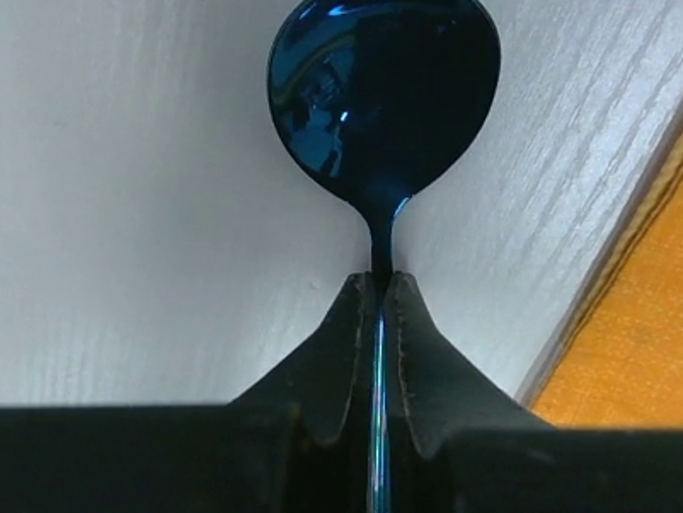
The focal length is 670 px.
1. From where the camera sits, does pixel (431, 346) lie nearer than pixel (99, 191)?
Yep.
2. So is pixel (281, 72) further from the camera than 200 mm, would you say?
Nope.
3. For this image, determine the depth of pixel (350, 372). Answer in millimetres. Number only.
91
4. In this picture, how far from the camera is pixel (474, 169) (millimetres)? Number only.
133
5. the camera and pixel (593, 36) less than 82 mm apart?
Nope.
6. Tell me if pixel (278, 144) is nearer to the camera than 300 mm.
Yep.
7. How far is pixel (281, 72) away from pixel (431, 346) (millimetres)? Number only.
56
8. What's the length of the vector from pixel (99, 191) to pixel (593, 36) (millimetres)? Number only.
104
